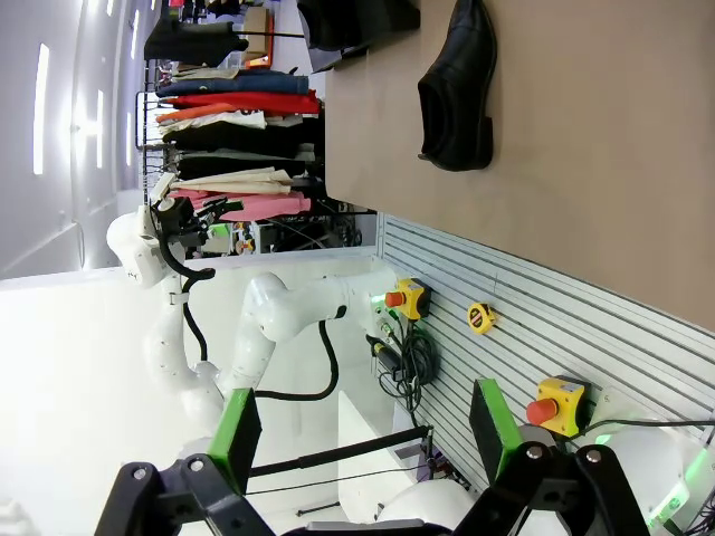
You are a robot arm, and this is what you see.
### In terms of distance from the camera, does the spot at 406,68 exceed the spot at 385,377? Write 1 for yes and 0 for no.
0

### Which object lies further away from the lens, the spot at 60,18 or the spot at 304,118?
the spot at 60,18

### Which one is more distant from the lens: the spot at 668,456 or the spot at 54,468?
the spot at 54,468

